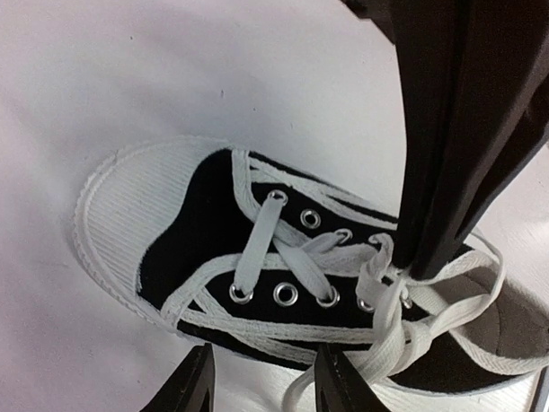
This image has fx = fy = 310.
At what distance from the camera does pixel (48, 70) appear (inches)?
6.4 inches from the camera.
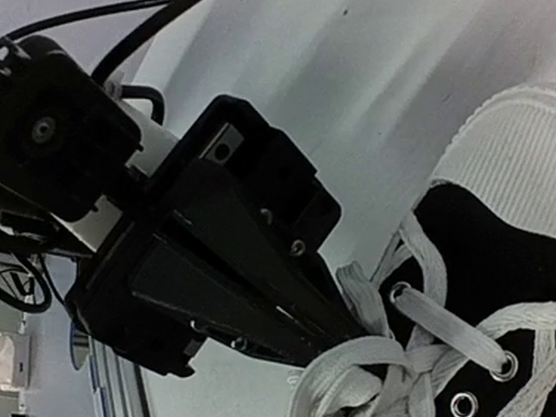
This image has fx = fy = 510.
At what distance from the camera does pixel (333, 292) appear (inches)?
6.6 inches from the camera.
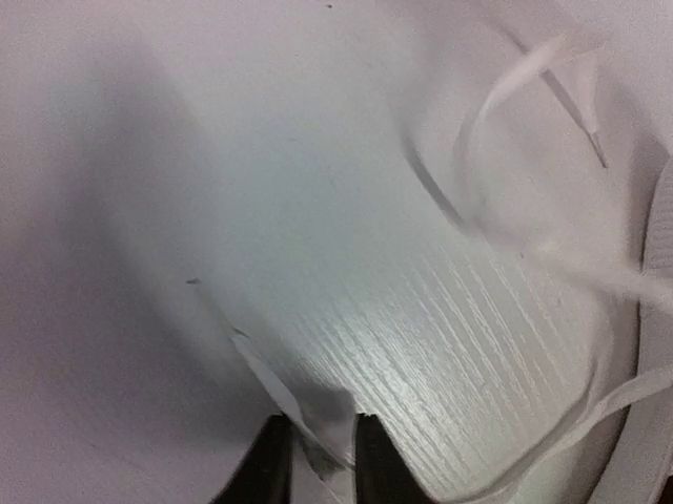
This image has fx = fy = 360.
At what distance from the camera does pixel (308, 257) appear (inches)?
4.0 inches from the camera.
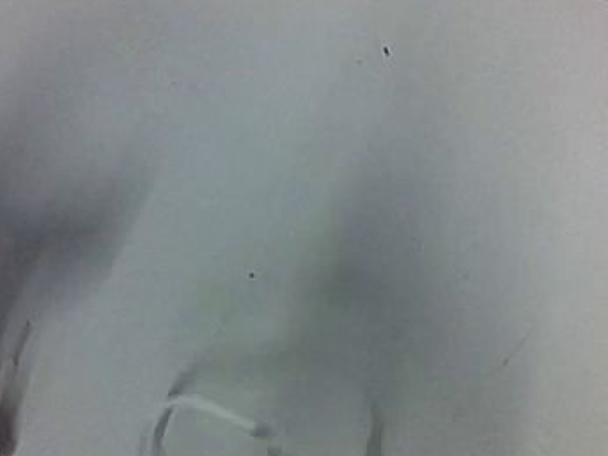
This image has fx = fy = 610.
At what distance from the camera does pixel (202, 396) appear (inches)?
9.6 inches from the camera.
